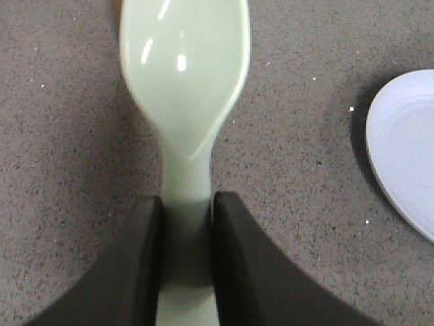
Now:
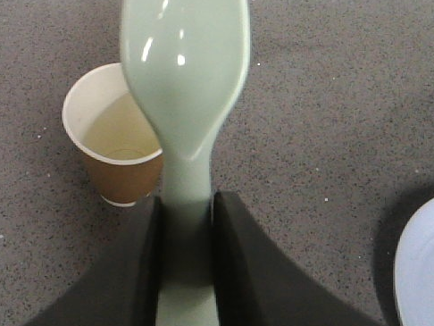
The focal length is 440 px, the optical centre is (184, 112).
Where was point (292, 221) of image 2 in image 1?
[284, 92]
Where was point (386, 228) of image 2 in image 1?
[364, 101]
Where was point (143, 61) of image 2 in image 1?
moved
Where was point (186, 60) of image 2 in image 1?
moved
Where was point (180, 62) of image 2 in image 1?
moved
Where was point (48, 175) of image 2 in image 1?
[82, 46]
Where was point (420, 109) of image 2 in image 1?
[401, 18]
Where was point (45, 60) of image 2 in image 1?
out of view
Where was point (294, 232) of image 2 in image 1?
[285, 100]
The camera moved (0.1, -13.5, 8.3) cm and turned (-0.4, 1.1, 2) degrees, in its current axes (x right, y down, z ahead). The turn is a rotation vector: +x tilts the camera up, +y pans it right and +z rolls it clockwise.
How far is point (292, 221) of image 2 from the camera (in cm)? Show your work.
Same point in image 1: (284, 92)
Lens distortion: small
With the camera's turn undone = (284, 92) rotated by (0.4, -1.1, -2) degrees = (274, 86)
Parallax in y = 86 − 221 = -135 px
Pixels from centre = 86 − 112 = -26 px
Depth = (focal length × move down − pixels from centre × move ahead) / parallax = (440 × (-13.5) − (-26) × 8.3) / (-135) = (-5940 − (-215.8)) / (-135) = -5724.2 / (-135) = 42.4 cm
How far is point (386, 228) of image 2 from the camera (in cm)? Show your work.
Same point in image 1: (364, 101)
Lens distortion: small
With the camera's turn undone = (364, 101) rotated by (0.4, -1.1, -2) degrees = (354, 92)
Parallax in y = 92 − 228 = -136 px
Pixels from centre = 92 − 112 = -20 px
Depth = (focal length × move down − pixels from centre × move ahead) / parallax = (440 × (-13.5) − (-20) × 8.3) / (-136) = (-5940 − (-166)) / (-136) = -5774 / (-136) = 42.5 cm
